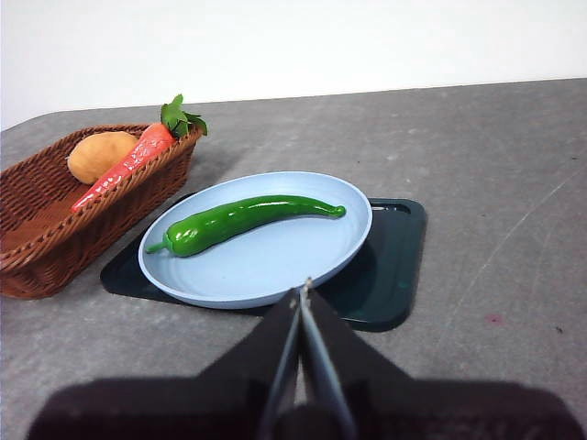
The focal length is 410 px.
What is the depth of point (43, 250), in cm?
31.6
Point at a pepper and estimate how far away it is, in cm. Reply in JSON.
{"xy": [208, 228], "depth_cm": 36.7}
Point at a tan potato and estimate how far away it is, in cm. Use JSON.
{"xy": [98, 151], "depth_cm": 49.1}
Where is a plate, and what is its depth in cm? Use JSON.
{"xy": [248, 270], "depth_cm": 34.4}
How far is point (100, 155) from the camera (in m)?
0.49
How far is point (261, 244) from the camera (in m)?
0.37
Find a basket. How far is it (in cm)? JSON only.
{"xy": [48, 242], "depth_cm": 32.0}
